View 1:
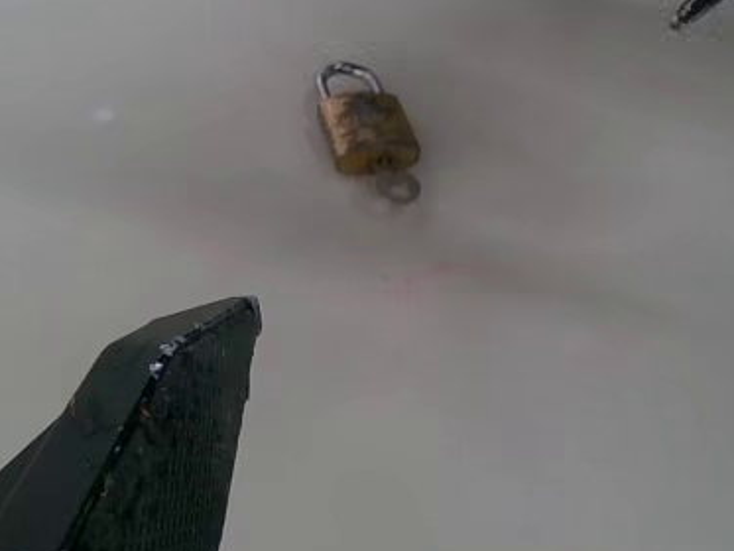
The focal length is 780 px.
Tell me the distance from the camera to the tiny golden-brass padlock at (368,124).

21.1 centimeters.

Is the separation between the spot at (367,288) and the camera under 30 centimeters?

Yes

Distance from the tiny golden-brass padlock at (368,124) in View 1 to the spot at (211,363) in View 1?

approx 13.7 centimeters

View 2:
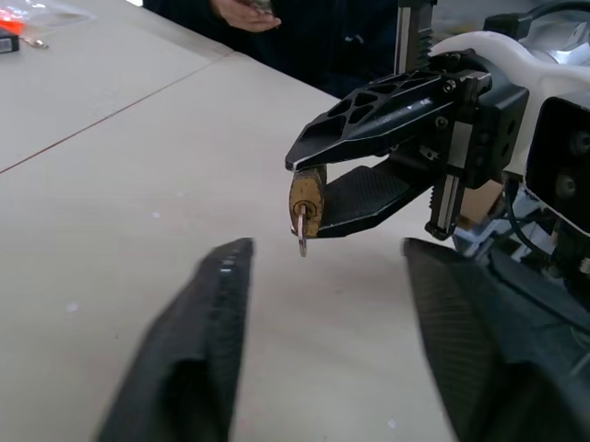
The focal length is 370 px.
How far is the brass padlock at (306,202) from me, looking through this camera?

It's 11.8 centimeters away.

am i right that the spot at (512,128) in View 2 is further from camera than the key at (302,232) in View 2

Yes

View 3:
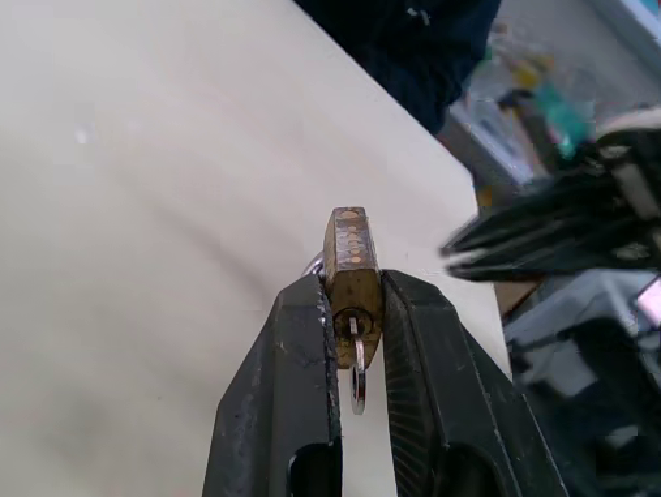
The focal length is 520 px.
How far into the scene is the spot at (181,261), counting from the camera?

Depth: 19.5 centimeters.

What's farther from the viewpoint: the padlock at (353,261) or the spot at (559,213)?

I think the spot at (559,213).

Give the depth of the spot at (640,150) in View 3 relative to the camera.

19.6 centimeters, roughly.

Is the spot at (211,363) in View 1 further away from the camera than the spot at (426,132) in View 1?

No

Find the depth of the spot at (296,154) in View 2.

Close to 11.8 centimeters.

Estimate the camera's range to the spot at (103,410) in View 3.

Its depth is about 13.5 centimeters.

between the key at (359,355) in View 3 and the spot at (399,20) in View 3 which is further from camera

Farther: the spot at (399,20) in View 3

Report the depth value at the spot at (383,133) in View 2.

Roughly 12.1 centimeters from the viewpoint.

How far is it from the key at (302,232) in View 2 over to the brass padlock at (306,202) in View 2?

That's roughly 1.0 centimeters.

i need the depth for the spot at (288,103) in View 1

22.0 centimeters or so.

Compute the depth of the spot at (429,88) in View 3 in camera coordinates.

It's roughly 80.5 centimeters from the lens.

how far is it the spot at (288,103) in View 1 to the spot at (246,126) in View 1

Around 1.5 centimeters.

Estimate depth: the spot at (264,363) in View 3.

Roughly 7.1 centimeters.

